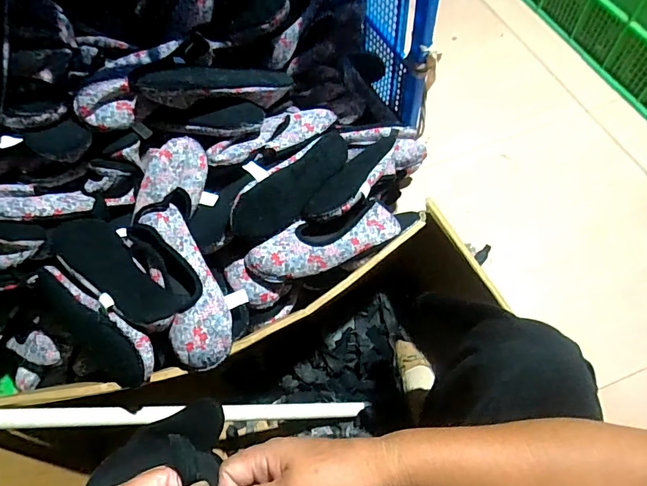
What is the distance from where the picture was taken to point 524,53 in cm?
137.7

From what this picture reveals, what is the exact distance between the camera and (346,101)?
1.012m

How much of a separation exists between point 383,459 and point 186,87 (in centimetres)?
59.4

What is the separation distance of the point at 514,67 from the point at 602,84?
32.2 centimetres

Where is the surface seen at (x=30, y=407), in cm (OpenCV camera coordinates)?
(-40.1, 22.6, 59.0)

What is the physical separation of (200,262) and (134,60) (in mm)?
368

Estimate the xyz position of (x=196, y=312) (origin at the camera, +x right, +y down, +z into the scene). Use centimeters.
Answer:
(-17.2, 9.4, 58.0)

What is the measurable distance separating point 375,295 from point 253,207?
12.97 inches

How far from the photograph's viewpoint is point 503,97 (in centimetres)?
150.1

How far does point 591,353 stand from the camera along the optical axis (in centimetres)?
125.5

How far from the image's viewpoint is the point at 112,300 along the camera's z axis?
57.0 centimetres

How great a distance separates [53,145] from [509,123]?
140.6 centimetres

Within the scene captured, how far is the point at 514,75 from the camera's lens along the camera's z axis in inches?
56.40

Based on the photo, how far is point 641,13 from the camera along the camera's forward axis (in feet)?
3.854

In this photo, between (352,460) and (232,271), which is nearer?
(352,460)

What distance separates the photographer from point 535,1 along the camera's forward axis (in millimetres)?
1541

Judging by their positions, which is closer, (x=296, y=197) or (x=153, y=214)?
(x=153, y=214)

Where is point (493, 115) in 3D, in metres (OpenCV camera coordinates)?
(0.615, -0.461, 1.560)

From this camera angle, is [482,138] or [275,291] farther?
[482,138]

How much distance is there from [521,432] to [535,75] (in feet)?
4.473

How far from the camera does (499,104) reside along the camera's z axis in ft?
4.967

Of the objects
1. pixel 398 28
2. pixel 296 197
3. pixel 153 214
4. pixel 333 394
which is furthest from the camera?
pixel 398 28

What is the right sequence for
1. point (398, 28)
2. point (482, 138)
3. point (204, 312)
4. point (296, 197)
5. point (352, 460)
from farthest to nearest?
point (482, 138) > point (398, 28) > point (296, 197) > point (204, 312) > point (352, 460)
